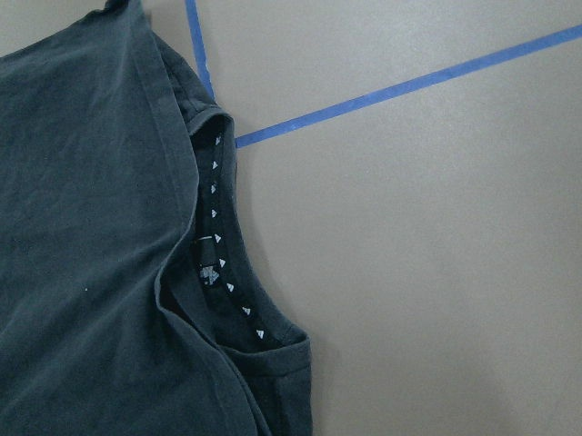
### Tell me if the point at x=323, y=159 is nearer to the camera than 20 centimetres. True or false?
false

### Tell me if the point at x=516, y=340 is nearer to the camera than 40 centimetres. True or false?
true

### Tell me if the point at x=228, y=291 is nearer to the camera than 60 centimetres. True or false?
true

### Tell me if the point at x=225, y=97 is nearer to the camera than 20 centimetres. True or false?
false

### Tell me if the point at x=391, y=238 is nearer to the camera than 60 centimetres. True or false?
true

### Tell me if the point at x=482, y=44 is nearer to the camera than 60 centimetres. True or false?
true

